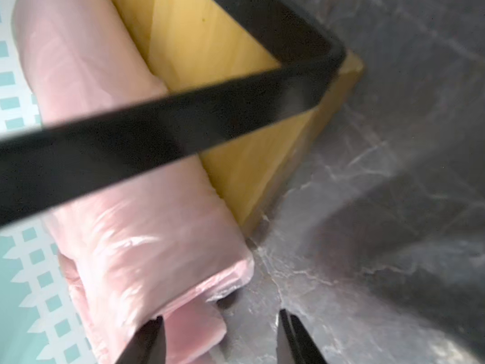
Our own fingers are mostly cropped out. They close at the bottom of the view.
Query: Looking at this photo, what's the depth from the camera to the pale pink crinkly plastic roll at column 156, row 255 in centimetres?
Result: about 9.3 centimeters
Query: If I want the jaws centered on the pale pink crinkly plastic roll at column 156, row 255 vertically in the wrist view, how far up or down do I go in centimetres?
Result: up: 2.4 centimeters
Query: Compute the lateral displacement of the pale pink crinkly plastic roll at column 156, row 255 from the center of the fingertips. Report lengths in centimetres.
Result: left: 1.9 centimeters
